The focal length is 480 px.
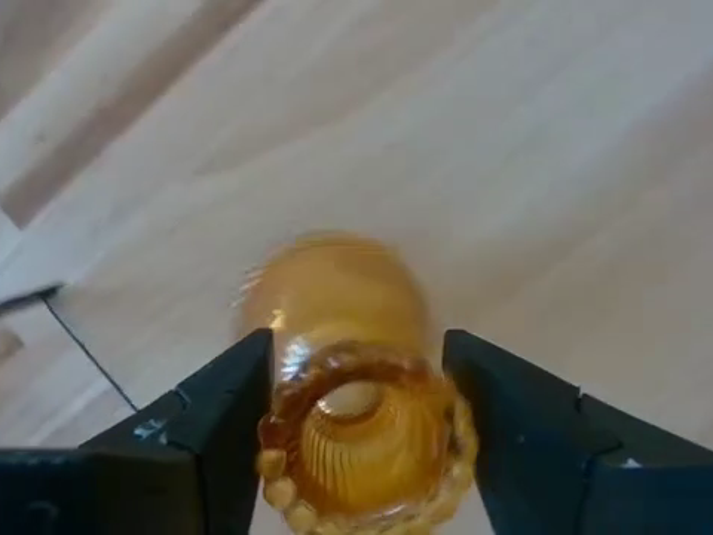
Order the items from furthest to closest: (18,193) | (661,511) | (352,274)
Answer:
(18,193) → (352,274) → (661,511)

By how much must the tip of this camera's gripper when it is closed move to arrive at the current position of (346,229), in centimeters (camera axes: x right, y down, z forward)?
(-0.4, -3.4, 6.5)

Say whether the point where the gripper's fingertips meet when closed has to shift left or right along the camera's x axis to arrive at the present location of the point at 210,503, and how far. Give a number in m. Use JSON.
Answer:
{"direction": "left", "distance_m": 0.019}

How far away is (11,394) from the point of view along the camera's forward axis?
0.766 ft

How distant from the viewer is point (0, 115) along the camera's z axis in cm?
21.5

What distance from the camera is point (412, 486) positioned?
0.08m

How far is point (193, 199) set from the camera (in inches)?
6.93

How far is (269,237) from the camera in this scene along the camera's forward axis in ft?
0.58

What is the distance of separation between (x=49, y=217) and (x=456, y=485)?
0.740 feet

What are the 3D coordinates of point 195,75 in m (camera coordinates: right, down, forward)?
(-0.073, -0.087, 0.212)

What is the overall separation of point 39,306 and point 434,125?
0.677ft

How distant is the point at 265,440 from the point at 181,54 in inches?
7.59

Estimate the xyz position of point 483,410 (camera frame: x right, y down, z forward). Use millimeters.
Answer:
(22, 25, 85)

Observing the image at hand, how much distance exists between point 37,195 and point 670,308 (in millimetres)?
272

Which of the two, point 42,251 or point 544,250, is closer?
point 544,250

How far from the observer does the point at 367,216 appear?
174 mm

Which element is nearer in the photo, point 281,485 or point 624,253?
point 281,485

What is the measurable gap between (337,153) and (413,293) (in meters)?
0.06

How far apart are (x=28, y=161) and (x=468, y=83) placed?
0.20 m

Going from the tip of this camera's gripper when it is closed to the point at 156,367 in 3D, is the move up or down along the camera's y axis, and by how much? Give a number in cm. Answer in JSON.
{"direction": "down", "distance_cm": 2.0}

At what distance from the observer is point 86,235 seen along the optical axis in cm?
22.2

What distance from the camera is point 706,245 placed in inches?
6.86

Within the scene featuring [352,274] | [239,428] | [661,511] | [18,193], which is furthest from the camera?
[18,193]

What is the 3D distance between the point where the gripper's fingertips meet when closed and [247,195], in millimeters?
90

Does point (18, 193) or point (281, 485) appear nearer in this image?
point (281, 485)

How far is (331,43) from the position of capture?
0.21m

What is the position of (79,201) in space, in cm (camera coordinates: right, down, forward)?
(-13.3, -3.2, 22.0)
